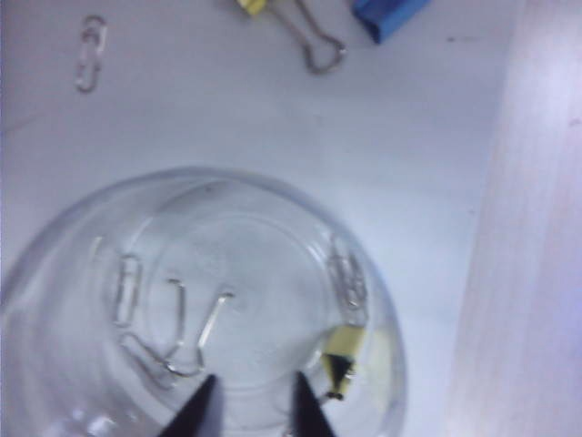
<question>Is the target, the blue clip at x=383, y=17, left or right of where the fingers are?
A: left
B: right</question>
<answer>B</answer>
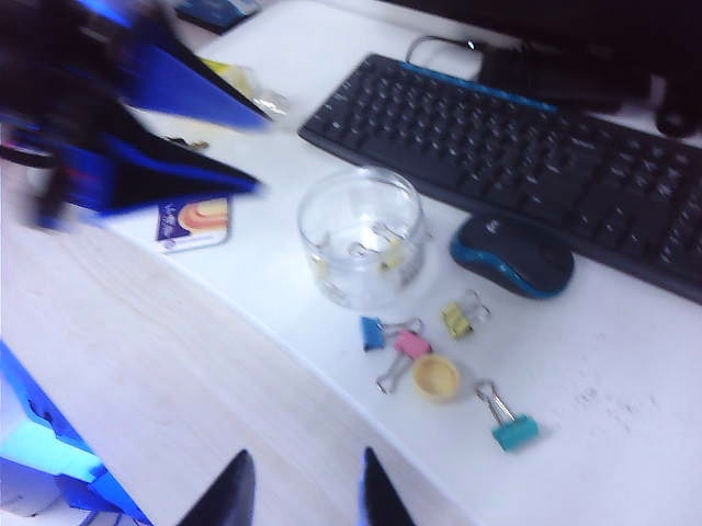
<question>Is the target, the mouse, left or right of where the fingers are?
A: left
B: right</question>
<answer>B</answer>
